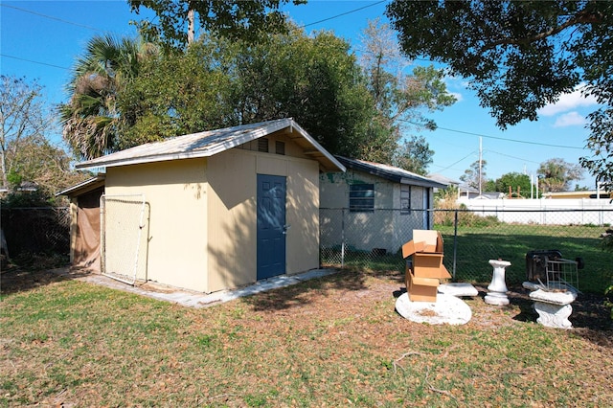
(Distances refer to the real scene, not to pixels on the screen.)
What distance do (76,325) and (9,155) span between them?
1346 cm

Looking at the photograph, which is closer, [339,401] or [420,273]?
[339,401]

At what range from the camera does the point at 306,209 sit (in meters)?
8.97

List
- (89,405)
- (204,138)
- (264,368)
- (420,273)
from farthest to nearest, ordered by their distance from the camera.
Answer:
(204,138)
(420,273)
(264,368)
(89,405)

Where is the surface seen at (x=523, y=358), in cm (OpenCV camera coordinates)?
(241, 172, 420)

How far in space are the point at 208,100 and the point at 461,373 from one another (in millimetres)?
11970

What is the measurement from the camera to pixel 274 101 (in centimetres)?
1439

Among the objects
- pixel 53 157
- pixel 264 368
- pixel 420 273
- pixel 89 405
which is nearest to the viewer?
pixel 89 405

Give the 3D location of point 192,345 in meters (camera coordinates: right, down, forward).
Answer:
(-1.38, 1.71, 4.58)

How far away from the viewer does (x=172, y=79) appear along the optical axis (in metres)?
12.7

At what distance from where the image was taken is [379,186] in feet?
39.9

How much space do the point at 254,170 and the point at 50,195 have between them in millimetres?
7469

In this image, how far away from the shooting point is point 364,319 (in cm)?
564

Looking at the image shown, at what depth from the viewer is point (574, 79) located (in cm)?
725

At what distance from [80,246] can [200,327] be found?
6.55 meters

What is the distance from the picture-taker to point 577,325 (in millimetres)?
5234

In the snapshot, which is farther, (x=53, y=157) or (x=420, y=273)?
(x=53, y=157)

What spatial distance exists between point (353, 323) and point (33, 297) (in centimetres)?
573

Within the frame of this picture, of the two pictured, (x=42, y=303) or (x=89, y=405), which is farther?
(x=42, y=303)

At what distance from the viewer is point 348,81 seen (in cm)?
1502

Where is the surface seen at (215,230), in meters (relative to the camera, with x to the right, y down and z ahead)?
(-1.64, 0.48, 6.86)

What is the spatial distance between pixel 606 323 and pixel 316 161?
6.32m

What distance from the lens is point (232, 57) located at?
47.6 ft
